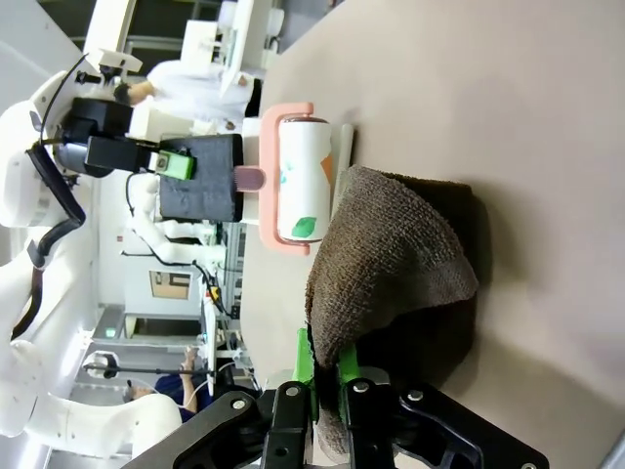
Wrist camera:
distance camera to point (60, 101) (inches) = 12.1
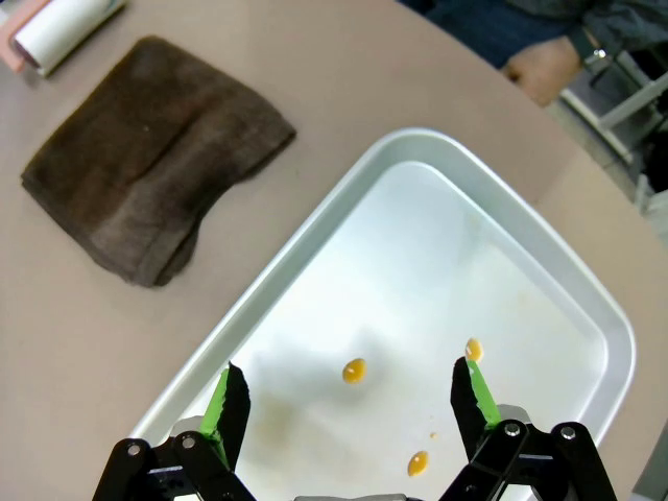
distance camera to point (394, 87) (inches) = 11.4
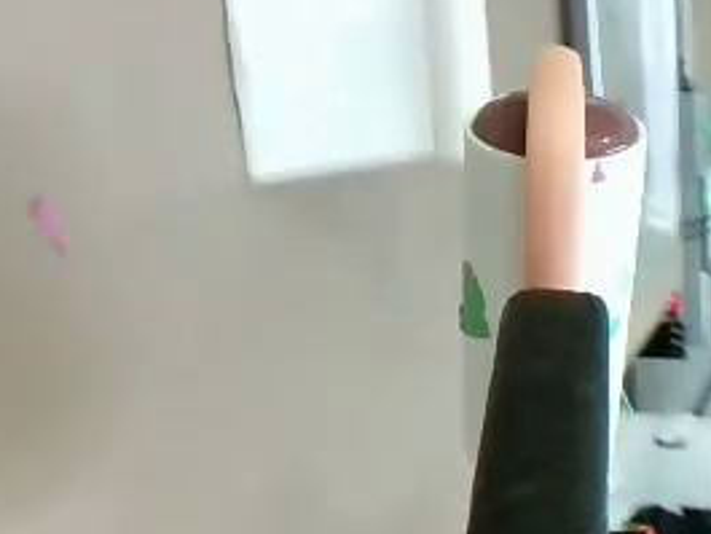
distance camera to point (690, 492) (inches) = 42.3
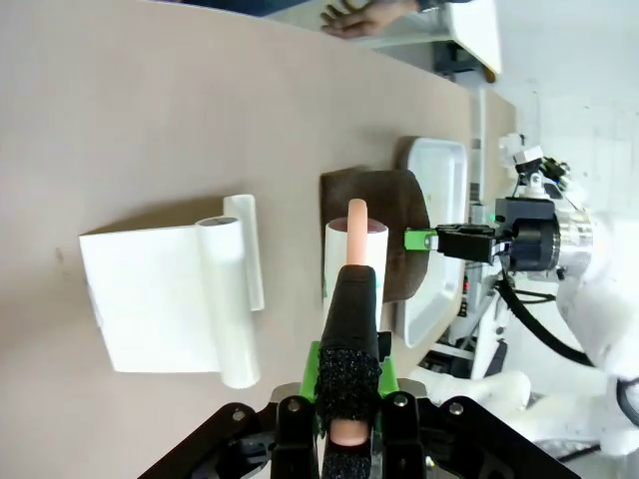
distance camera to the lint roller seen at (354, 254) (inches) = 7.4
